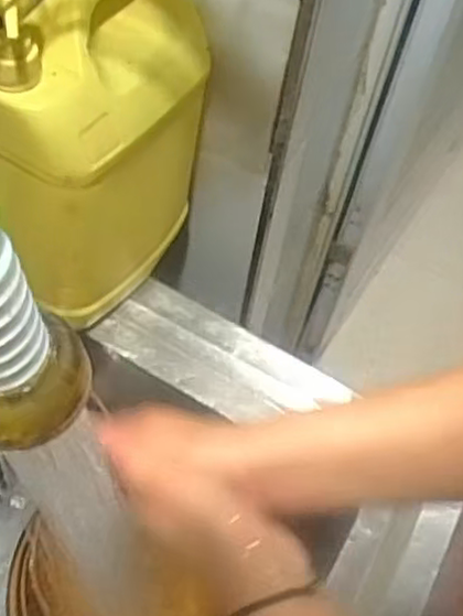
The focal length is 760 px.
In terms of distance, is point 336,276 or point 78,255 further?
point 336,276

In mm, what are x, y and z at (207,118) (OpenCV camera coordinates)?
(-20, -166, 651)

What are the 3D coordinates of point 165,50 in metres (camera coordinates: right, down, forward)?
(-0.047, -0.188, 0.535)

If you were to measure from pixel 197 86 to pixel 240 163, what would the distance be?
121 millimetres

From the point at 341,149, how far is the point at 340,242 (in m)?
0.28

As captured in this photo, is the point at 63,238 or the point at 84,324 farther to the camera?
the point at 84,324

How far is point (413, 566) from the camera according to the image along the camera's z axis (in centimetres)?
60.5

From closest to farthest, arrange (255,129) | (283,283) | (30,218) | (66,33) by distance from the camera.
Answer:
(66,33) → (30,218) → (255,129) → (283,283)

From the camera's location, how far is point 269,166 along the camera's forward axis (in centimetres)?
66.4

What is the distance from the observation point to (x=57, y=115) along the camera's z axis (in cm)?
47.0

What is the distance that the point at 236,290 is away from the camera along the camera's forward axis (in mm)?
768

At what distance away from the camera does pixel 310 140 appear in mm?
884

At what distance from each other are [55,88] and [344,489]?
11.70 inches

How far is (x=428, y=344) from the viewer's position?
5.185 ft

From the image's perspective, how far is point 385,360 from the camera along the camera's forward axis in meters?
1.56

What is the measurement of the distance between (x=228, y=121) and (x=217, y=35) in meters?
0.10

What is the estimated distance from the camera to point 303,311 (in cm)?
134.7

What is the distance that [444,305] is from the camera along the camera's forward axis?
1582mm

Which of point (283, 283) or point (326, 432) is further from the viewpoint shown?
point (283, 283)

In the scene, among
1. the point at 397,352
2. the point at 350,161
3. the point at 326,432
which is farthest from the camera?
the point at 397,352

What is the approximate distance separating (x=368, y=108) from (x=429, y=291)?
2.499ft

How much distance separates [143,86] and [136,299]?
0.22 m

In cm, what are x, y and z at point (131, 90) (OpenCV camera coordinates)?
(-6.9, -15.0, 50.8)
